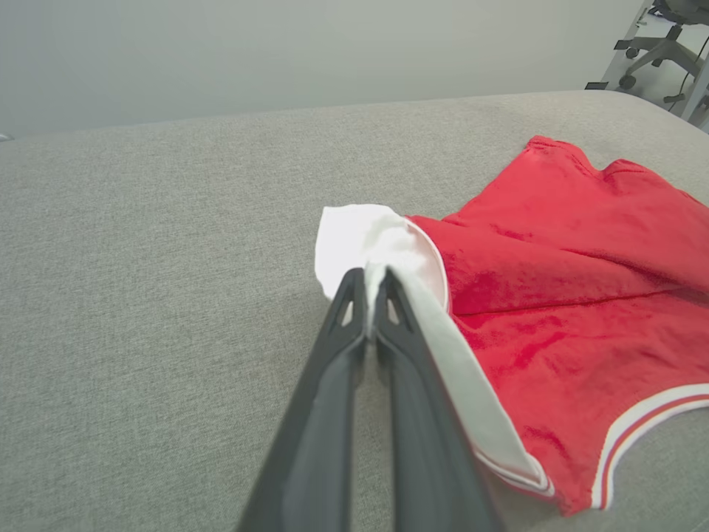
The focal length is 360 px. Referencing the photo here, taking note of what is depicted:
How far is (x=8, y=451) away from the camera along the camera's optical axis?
0.16 m

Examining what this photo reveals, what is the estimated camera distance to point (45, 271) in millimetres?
222

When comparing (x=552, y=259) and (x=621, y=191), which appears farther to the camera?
(x=621, y=191)

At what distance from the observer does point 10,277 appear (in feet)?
0.71

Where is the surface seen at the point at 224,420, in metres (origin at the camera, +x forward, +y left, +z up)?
(0.182, 0.065, -0.077)

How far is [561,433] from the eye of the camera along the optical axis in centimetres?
18.4

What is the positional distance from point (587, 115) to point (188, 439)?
1.875ft

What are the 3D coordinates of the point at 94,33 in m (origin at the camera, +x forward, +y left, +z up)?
(0.447, 0.342, 0.305)

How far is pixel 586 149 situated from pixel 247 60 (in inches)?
18.86

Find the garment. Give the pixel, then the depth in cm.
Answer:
(586, 295), 23.9 cm

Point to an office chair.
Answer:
[661, 41]

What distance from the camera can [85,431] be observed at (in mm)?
170

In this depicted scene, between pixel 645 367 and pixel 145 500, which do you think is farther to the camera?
pixel 645 367

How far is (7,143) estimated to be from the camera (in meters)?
0.32

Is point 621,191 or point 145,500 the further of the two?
point 621,191

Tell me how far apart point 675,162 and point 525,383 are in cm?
39.7

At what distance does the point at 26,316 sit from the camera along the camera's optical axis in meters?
0.20

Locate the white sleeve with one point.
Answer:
(364,236)

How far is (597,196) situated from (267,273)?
28.5cm

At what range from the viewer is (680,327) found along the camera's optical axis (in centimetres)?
23.2
